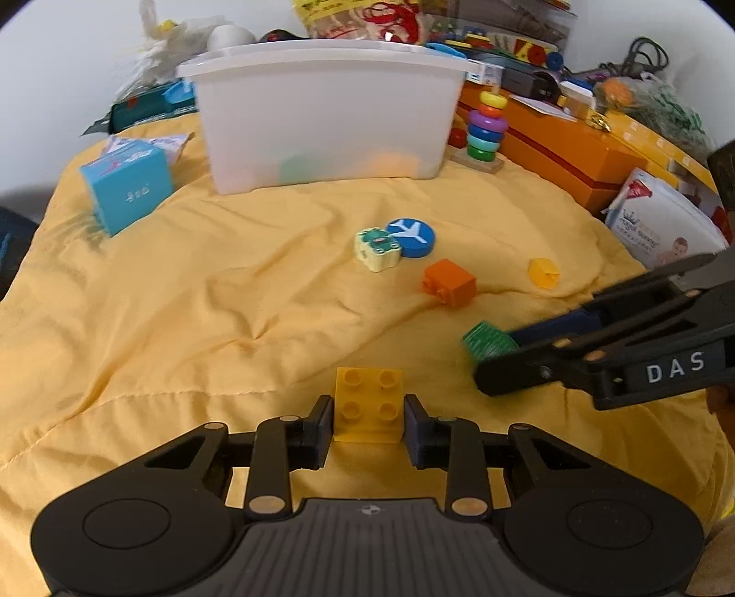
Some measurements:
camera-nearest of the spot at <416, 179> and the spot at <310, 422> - the spot at <310, 422>
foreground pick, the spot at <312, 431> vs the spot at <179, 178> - the spot at <312, 431>
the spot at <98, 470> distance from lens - 0.121 metres
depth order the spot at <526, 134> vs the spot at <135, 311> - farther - the spot at <526, 134>
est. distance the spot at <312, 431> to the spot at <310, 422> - 0.005 metres
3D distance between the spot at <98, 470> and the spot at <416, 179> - 0.374 metres
